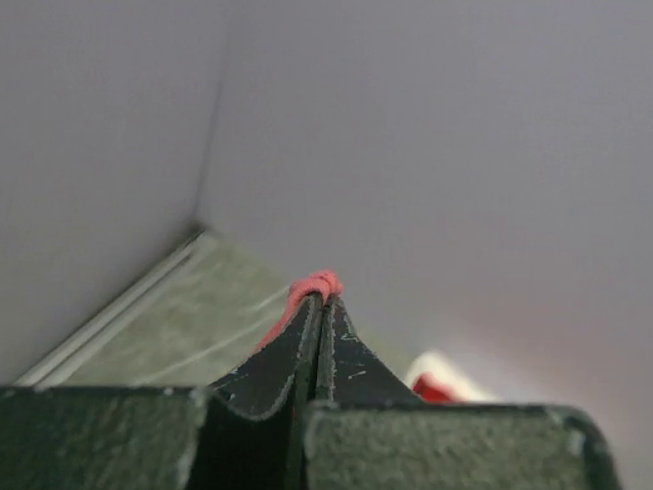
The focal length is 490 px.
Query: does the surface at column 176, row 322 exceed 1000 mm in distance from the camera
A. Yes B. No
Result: B
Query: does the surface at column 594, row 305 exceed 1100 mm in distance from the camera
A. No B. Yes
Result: A
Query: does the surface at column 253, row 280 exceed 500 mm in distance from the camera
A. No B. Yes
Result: B
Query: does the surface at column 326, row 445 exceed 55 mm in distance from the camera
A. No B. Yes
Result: A
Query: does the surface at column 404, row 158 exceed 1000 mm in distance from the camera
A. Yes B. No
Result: B
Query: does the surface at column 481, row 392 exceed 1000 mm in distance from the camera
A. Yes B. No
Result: B
